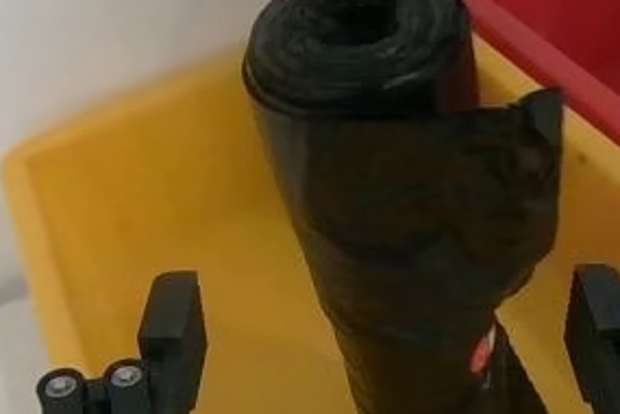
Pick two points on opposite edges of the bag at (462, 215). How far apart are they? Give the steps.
Real size ~ 5.5 cm
Edge pixels: (310, 267), (558, 184)
Size in pixels = sqrt((558 - 310)**2 + (267 - 184)**2) = 262 px
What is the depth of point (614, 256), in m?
0.269
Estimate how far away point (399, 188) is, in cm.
15.4
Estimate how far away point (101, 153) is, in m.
0.336
